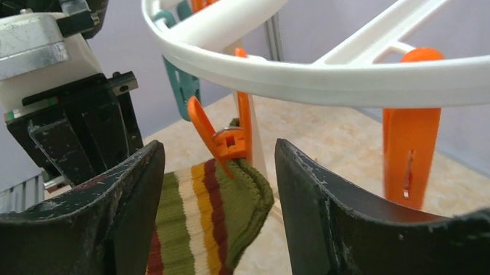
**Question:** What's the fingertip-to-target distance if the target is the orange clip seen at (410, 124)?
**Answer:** Around 3.1in

